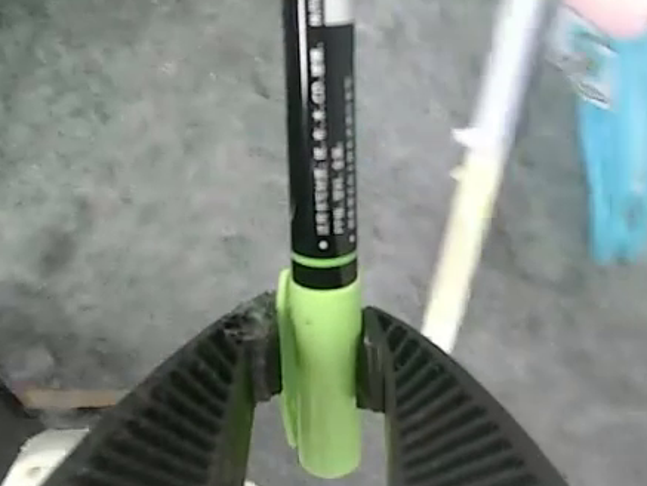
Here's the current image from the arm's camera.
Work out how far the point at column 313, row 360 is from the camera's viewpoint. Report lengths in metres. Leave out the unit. 0.128
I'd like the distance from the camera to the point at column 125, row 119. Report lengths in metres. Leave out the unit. 0.221
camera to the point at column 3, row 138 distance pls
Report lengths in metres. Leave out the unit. 0.223
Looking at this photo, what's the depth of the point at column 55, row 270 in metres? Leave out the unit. 0.234
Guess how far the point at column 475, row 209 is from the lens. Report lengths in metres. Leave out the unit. 0.231
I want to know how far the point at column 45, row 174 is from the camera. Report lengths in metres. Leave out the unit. 0.225
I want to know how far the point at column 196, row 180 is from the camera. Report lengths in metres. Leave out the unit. 0.226
